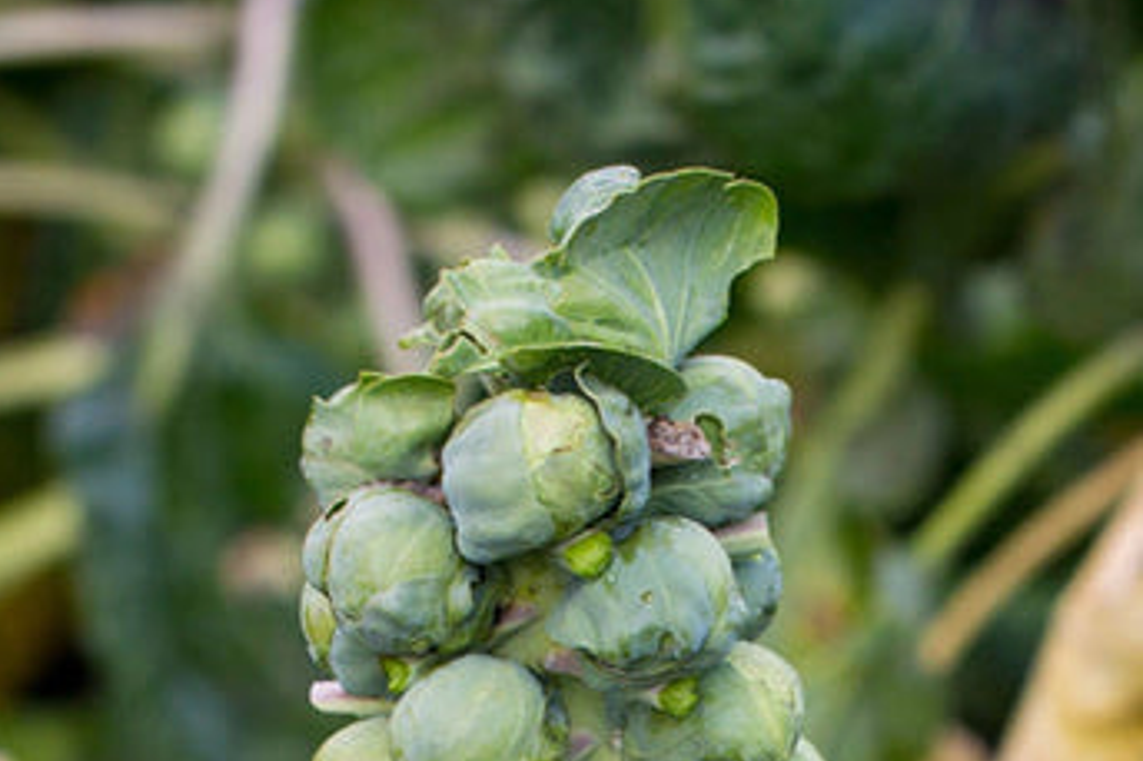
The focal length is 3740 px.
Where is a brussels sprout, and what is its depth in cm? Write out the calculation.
Position in the image: (529, 473)
Endpoints: (453, 516), (636, 413)
Size in pixels = √((636 − 453)² + (516 − 413)²) = 210 px
Actual size ≈ 3.5 cm
Depth = focal length × actual size ÷ size in pixels = 3740 × 3.5 ÷ 210 = 62.3 cm
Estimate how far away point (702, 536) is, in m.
0.64
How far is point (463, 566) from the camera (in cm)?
63.8
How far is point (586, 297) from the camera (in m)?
0.63
